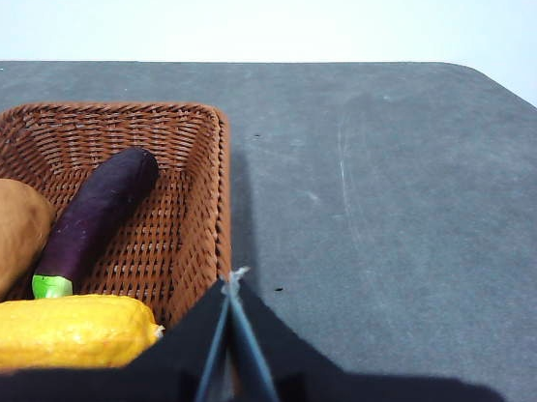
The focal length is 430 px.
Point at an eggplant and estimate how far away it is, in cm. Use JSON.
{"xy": [107, 199], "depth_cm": 30.7}
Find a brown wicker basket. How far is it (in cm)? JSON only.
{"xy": [167, 255], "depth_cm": 31.1}
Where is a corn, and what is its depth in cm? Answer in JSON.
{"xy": [77, 330], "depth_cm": 19.9}
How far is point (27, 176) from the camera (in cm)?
36.4
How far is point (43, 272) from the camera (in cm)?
25.2
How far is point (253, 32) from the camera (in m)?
0.69
